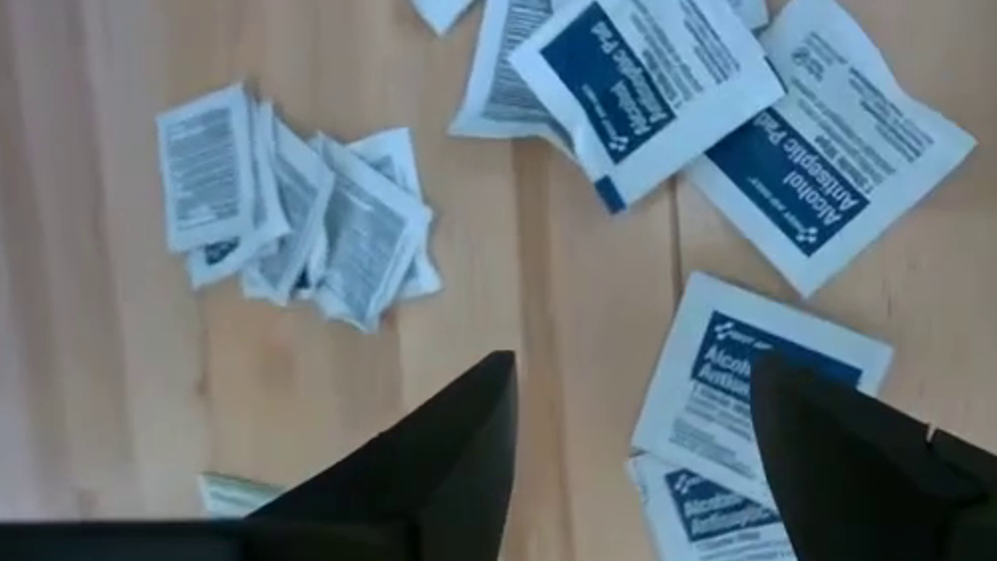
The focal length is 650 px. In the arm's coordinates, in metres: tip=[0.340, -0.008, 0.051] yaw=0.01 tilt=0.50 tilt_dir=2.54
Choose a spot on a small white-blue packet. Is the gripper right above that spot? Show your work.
Small white-blue packet: at (735, 327)
Spot straight below the gripper: (722, 335)
Gap right in the picture: about 0.003 m
Gap up in the picture: about 0.002 m
Picture right, in the arm's axes = (cos(yaw), sin(yaw)) = (cos(0.01), sin(0.01)) = (1.000, 0.010)
Picture up, in the arm's axes = (-sin(yaw), cos(yaw)) = (-0.010, 1.000)
Move = gap right * picture right + gap up * picture up = 0.003 * (1.000, 0.010) + 0.002 * (-0.010, 1.000) = (0.003, 0.002) m
Target = tip + move = (0.340, -0.008) + (0.003, 0.002) = (0.343, -0.006) m
Length of the move = sqrt(0.003^2 + 0.002^2) = 0.004 m
Lined up (within 0.02 m)? 0.004 < 0.02, so yes
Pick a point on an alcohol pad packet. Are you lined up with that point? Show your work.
Alcohol pad packet: at (840, 156)
Spot straight below the gripper: (722, 335)
Gap right in the picture: about 0.026 m
Gap up in the picture: about 0.043 m
Picture right, in the arm's axes = (cos(yaw), sin(yaw)) = (cos(0.01), sin(0.01)) = (1.000, 0.010)
Picture up, in the arm's axes = (-sin(yaw), cos(yaw)) = (-0.010, 1.000)
Move = gap right * picture right + gap up * picture up = 0.026 * (1.000, 0.010) + 0.043 * (-0.010, 1.000) = (0.026, 0.043) m
Target = tip + move = (0.340, -0.008) + (0.026, 0.043) = (0.366, 0.035) m
Length of the move = sqrt(0.026^2 + 0.043^2) = 0.050 m
Lined up (within 0.02 m)? 0.050 >= 0.02, so no
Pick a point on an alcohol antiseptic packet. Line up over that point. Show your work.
Alcohol antiseptic packet: at (721, 540)
Spot straight below the gripper: (722, 335)
Gap right in the picture: about 0.000 m
Gap up in the picture: about -0.054 m
Picture right, in the arm's axes = (cos(yaw), sin(yaw)) = (cos(0.01), sin(0.01)) = (1.000, 0.010)
Picture up, in the arm's axes = (-sin(yaw), cos(yaw)) = (-0.010, 1.000)
Move = gap right * picture right + gap up * picture up = 0.000 * (1.000, 0.010) + (-0.054) * (-0.010, 1.000) = (0.001, -0.054) m
Target = tip + move = (0.340, -0.008) + (0.001, -0.054) = (0.341, -0.062) m
Length of the move = sqrt(0.001^2 + (-0.054)^2) = 0.054 m
Already lined up (within 0.02 m)? 0.054 >= 0.02, so no
